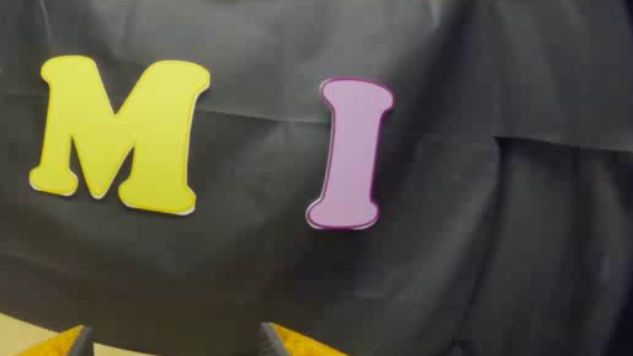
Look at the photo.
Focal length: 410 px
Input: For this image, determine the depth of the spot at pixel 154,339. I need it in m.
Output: 0.767 m
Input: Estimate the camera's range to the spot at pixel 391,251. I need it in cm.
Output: 83.5 cm
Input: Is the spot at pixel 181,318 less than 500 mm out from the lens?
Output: no
